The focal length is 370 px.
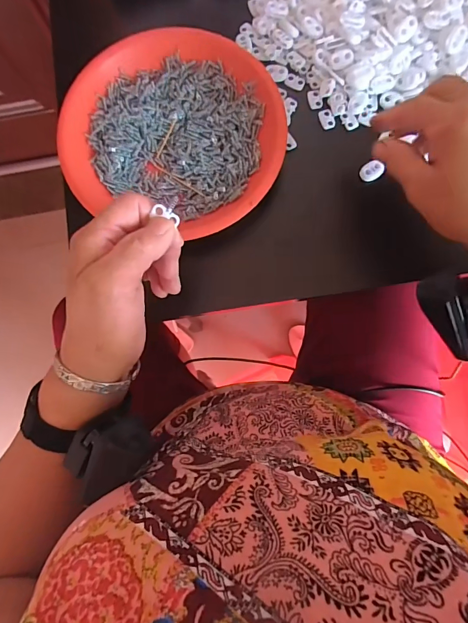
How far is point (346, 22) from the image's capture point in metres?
0.327

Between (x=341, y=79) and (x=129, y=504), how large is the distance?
0.387 m

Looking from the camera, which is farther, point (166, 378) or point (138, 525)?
point (166, 378)

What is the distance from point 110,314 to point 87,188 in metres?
0.166

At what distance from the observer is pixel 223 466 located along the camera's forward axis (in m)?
0.229

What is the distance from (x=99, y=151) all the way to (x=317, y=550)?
34.1 cm

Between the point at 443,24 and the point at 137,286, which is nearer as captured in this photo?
the point at 137,286

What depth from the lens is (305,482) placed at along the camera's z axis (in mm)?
204

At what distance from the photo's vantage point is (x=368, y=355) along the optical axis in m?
0.400

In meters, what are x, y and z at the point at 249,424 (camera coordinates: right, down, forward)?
(0.013, 0.092, 0.299)

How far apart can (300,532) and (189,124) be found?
327mm

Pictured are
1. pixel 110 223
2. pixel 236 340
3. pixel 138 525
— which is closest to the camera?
pixel 138 525

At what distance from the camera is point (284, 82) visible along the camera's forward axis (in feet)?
1.143

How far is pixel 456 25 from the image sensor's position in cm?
31.6

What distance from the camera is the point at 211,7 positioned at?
0.398m

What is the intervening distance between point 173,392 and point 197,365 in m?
0.399

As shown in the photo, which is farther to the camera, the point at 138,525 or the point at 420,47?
the point at 420,47

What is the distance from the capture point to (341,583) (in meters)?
0.161

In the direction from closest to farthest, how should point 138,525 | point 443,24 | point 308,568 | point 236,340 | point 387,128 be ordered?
1. point 308,568
2. point 138,525
3. point 387,128
4. point 443,24
5. point 236,340

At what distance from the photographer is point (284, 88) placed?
1.143ft

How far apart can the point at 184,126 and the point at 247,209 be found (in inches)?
4.01

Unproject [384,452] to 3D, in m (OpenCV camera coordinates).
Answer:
(0.088, 0.083, 0.215)

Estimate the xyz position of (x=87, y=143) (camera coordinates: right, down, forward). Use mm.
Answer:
(-132, -152, 331)
